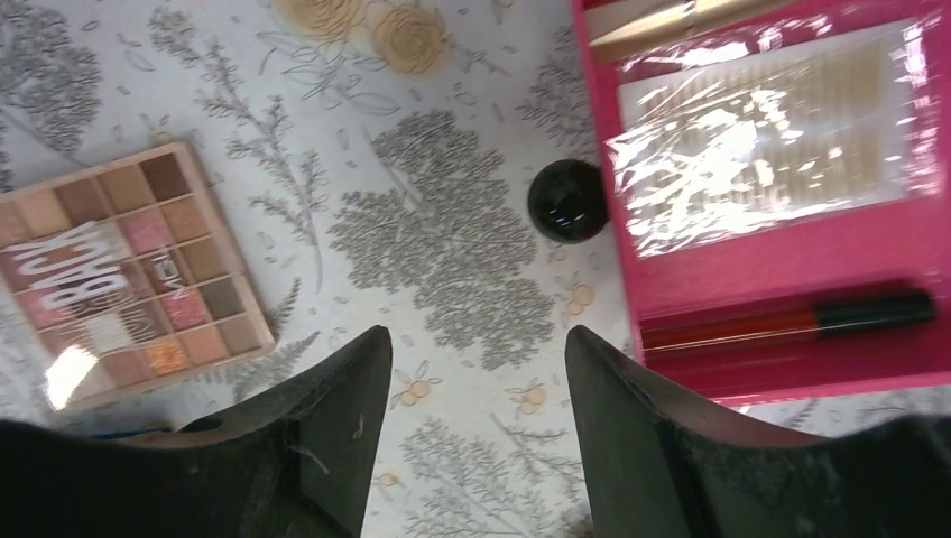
tcp to the brown square palette at pixel 123,269 along the approach axis, how far
(a) 9 centimeters (b) 13 centimeters (c) 6 centimeters (d) 4 centimeters
c
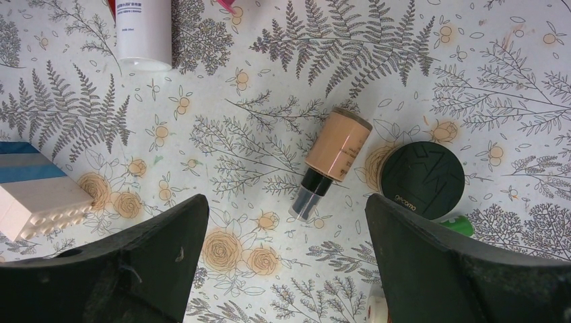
tcp to the white tube at pixel 143,15 along the approach axis, how far
(a) 16 centimeters (b) 8 centimeters
a
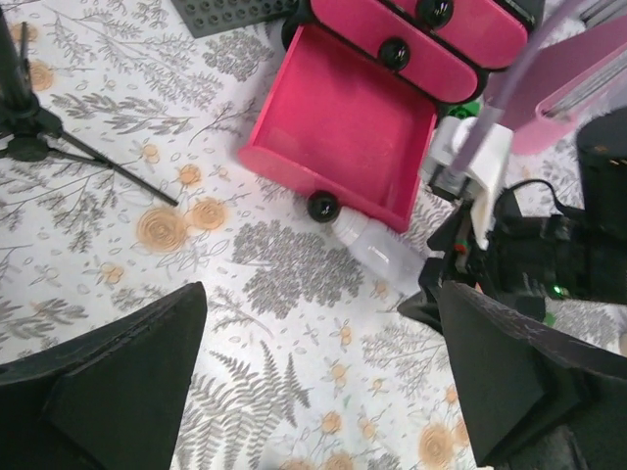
tcp to the drawer knob at pixel 393,54 along the approach axis, how far
(a) 29 centimeters (b) 56 centimeters
a
